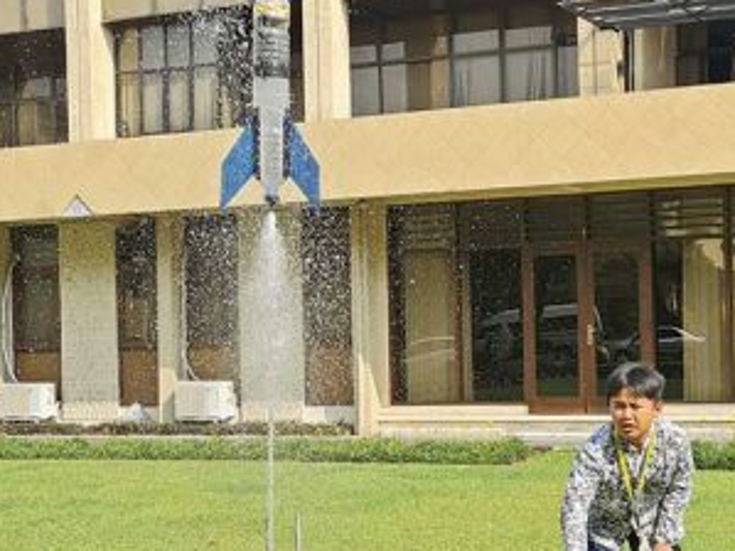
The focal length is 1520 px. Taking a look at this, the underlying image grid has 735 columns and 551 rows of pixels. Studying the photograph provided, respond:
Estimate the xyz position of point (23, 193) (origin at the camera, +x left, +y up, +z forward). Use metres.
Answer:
(5.63, 1.33, 25.85)

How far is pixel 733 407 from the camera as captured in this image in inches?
852

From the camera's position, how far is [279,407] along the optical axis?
25520mm

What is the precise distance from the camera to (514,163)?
21717 millimetres

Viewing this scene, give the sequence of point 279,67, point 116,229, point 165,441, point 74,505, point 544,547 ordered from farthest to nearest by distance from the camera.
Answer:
point 116,229 > point 165,441 > point 74,505 > point 544,547 > point 279,67

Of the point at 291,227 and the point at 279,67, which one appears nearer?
the point at 279,67

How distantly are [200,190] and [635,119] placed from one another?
716cm

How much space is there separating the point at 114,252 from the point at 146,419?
2.98 metres

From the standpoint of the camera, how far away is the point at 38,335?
2785 centimetres

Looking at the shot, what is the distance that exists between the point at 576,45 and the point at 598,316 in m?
4.39

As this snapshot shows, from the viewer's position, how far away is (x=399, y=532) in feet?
39.9

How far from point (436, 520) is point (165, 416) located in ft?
44.6

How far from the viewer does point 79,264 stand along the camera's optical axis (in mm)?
27150

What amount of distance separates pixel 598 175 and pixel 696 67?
3688 millimetres

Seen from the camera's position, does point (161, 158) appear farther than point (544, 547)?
Yes

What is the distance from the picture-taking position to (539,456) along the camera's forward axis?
18845 mm

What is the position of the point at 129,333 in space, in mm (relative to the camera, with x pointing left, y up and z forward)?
(4077, -1009, 26698)

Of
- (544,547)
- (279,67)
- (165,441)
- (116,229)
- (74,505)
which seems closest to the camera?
(279,67)

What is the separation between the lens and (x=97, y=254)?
1062 inches

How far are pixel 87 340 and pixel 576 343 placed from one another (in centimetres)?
891

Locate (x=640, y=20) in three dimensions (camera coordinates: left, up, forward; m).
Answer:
(-3.90, 3.64, 21.76)

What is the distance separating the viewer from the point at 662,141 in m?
20.6

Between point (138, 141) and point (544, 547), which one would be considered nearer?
point (544, 547)
